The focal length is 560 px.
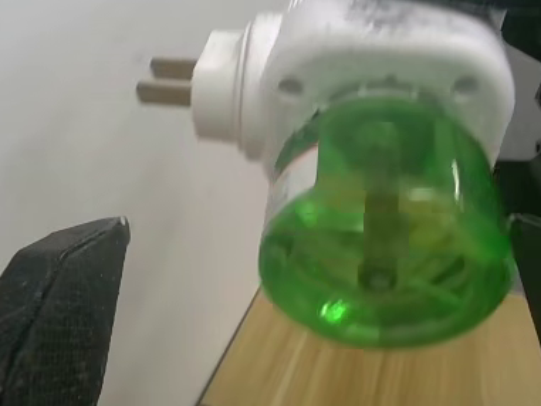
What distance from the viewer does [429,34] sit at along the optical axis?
0.094 metres

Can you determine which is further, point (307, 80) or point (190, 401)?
point (190, 401)

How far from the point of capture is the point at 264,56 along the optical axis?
4.21 inches

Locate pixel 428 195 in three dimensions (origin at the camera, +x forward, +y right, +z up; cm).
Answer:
(8.5, 2.4, 0.1)

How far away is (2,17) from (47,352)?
115 millimetres

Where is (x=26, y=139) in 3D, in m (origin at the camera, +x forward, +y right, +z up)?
(0.165, -0.072, 0.019)

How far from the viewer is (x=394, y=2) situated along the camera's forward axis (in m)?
0.100

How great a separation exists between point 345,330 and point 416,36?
0.052 m

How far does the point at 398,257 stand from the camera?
8.9 centimetres

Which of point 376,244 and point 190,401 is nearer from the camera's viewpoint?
point 376,244

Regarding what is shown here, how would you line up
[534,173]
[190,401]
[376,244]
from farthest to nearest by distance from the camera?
1. [190,401]
2. [534,173]
3. [376,244]

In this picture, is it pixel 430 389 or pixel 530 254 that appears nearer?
pixel 530 254

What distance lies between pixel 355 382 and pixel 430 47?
358 millimetres

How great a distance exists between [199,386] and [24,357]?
32.0 centimetres

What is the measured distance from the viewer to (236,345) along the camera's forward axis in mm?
426

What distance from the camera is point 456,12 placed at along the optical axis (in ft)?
0.326

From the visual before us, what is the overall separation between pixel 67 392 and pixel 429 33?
78 millimetres

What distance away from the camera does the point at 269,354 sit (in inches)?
16.93

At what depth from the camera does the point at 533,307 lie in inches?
3.71

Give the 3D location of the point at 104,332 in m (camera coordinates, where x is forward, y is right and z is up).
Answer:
(0.086, -0.025, -0.020)

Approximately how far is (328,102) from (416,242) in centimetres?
3.0

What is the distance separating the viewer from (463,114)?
101mm

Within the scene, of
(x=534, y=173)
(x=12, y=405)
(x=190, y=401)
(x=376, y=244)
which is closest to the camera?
(x=12, y=405)
